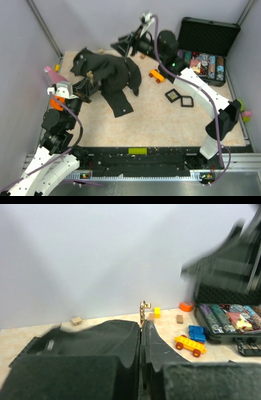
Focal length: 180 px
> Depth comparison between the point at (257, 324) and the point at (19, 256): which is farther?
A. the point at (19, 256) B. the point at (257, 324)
B
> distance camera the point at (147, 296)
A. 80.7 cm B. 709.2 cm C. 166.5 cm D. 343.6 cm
A
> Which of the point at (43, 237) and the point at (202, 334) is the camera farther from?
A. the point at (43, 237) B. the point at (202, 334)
B
